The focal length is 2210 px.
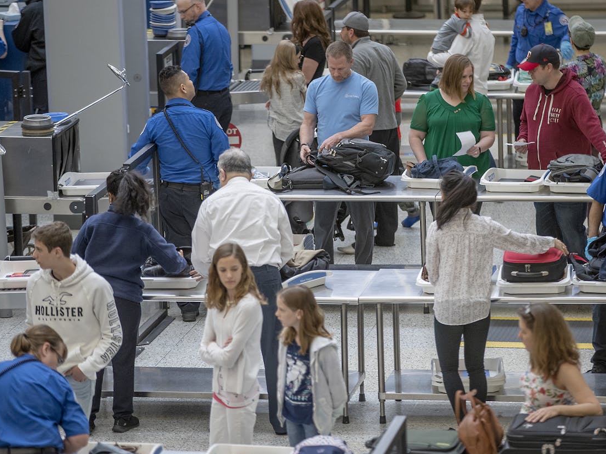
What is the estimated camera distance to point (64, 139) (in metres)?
15.9

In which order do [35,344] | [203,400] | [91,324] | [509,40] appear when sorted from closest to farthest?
[35,344] < [91,324] < [203,400] < [509,40]

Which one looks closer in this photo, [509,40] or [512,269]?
[512,269]

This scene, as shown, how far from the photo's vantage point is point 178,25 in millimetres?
23077

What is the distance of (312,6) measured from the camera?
18.9m

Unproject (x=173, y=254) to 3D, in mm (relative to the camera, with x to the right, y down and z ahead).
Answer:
(-718, 152, 12317)

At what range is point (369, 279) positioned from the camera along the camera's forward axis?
1344cm

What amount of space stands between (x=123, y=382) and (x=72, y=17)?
721 cm

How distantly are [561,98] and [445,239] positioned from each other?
383cm

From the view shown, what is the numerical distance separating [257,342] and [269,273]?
1.33 m

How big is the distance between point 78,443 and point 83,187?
7.15 m

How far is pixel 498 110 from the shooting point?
2258cm

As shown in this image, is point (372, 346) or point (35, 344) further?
point (372, 346)

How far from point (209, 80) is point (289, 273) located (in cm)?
672

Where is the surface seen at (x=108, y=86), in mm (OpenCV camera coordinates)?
(-1708, -1236, 19440)

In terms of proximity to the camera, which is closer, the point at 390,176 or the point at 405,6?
the point at 390,176

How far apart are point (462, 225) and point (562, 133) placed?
405 centimetres

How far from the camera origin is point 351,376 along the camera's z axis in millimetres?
13236

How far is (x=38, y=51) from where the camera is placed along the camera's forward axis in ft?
75.4

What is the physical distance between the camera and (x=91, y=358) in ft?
34.6

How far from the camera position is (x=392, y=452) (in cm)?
777

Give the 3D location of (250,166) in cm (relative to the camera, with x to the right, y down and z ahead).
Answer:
(-29, -33, 1208)

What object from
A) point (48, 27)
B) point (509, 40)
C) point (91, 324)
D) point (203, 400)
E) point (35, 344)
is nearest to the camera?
point (35, 344)
